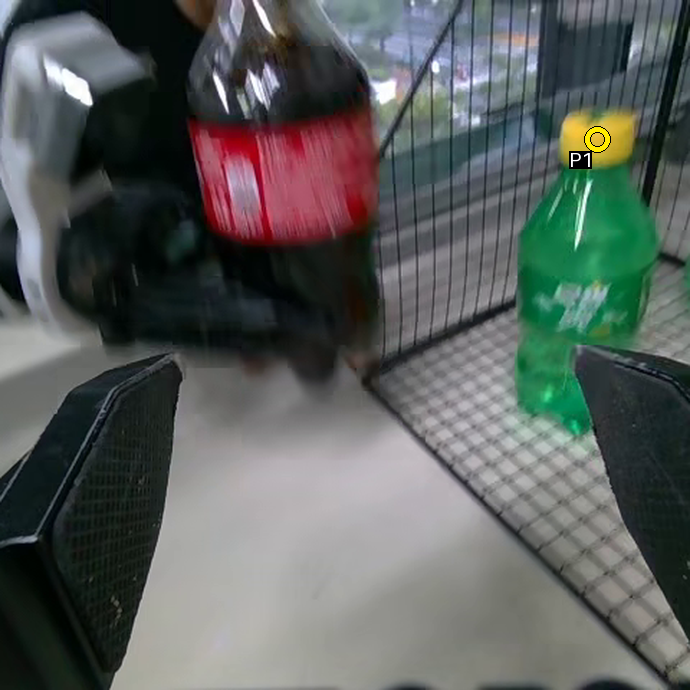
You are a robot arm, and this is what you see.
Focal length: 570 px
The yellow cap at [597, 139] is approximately 1.2in in width.
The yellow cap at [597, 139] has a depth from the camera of 9.1in.
